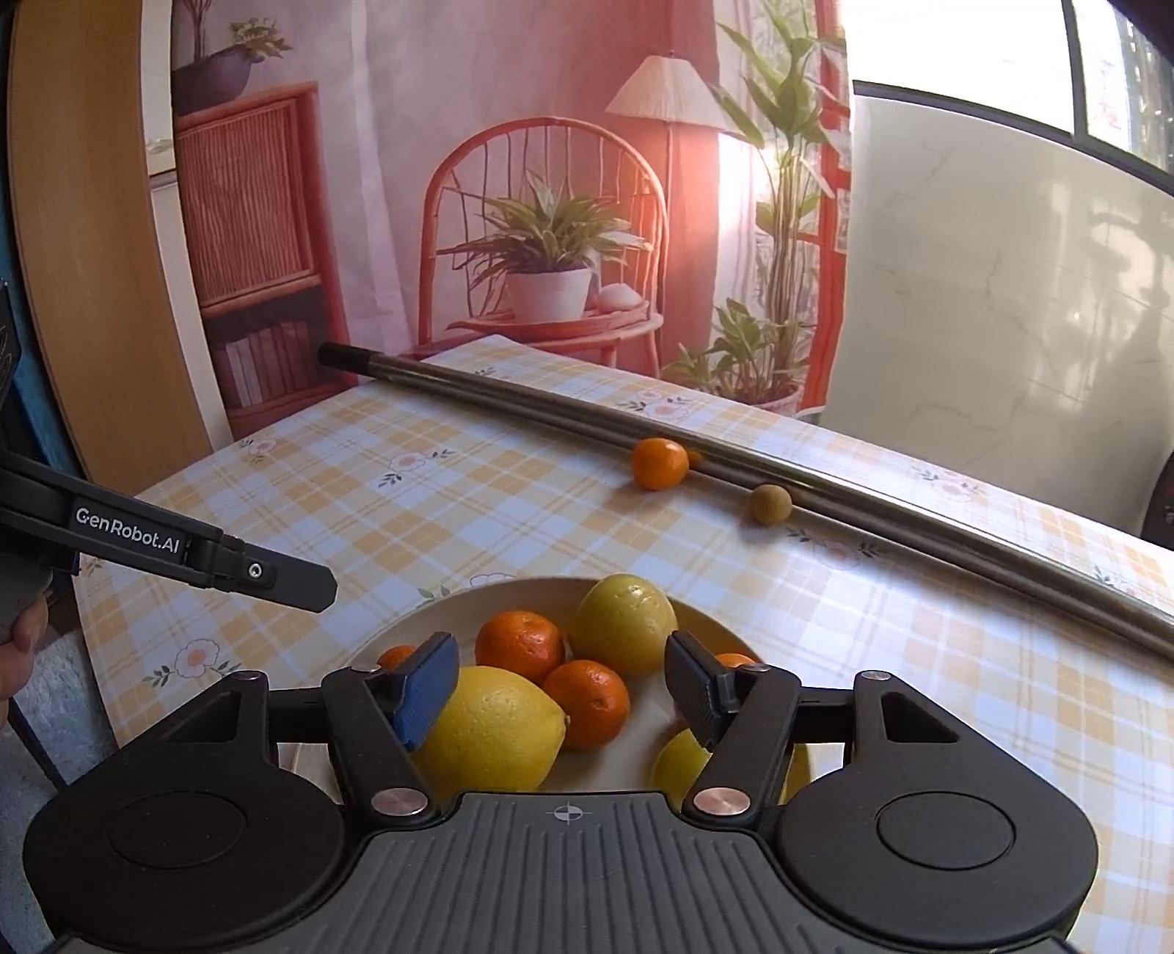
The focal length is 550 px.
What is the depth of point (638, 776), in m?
0.196
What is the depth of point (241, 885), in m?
0.039
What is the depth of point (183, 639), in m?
0.261
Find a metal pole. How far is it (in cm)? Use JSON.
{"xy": [881, 499], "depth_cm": 30.4}
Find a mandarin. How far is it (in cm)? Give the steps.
Position in the image: (660, 464)
Opposite edges: (631, 464), (688, 464)
Span in the image = 688 - 631 = 57 px
Actual span ~ 3.8 cm
Depth = focal length * actual span / span in the image = 550 * 3.8 / 57 = 36.7 cm
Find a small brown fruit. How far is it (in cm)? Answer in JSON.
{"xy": [770, 504], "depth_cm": 32.5}
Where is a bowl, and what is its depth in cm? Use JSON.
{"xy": [470, 597], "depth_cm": 25.4}
